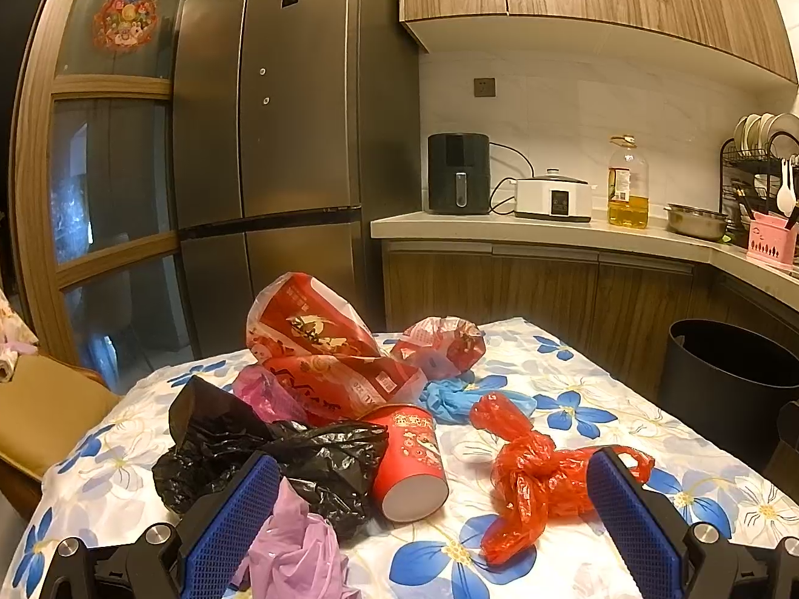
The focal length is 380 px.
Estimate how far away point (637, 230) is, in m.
1.035
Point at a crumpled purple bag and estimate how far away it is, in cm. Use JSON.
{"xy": [306, 586], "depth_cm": 16.1}
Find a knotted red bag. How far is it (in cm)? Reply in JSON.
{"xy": [530, 489], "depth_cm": 24.6}
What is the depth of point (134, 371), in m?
1.035
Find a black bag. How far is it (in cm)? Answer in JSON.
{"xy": [288, 462], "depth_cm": 24.7}
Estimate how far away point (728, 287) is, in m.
0.737
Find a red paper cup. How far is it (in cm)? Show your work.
Position in the image: (412, 462)
Endpoints: (377, 469), (440, 454)
Size in pixels = sqrt((440 - 377)^2 + (469 - 454)^2) = 65 px
True size: about 4.7 cm
Depth = focal length * true size / size in pixels = 380 * 4.7 / 65 = 27.5 cm
